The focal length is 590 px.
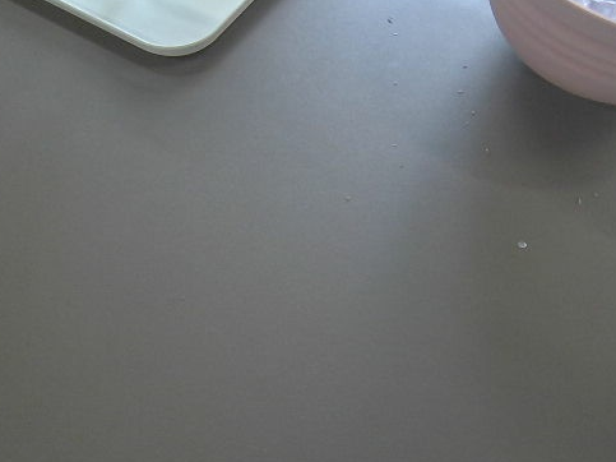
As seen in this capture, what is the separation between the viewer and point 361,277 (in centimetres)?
32.6

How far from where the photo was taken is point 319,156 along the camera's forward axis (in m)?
0.36

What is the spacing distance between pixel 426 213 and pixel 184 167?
14.6 cm

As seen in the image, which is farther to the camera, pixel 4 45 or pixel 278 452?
pixel 4 45

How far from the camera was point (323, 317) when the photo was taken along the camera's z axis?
315mm

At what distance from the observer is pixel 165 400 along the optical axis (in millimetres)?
293

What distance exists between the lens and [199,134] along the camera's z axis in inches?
14.57

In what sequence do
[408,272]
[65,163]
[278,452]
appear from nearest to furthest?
[278,452] → [408,272] → [65,163]

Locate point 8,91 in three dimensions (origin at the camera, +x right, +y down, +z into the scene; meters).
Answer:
(-0.186, -0.087, 0.384)

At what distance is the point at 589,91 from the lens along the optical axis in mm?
342

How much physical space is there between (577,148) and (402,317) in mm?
166

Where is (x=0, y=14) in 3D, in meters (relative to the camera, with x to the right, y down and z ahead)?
(-0.205, -0.145, 0.415)

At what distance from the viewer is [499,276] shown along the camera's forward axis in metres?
0.33

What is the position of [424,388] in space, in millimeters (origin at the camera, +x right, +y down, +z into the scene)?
(59, 80, 296)

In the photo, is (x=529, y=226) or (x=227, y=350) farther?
(x=529, y=226)

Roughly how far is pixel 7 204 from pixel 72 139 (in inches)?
2.09

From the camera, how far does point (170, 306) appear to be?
31.7 cm

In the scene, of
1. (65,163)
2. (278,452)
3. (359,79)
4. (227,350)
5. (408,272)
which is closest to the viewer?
(278,452)

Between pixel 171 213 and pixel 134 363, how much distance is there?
0.09m

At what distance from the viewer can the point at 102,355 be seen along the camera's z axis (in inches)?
11.95

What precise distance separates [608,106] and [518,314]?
17.0cm

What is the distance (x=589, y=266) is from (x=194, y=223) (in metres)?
0.23
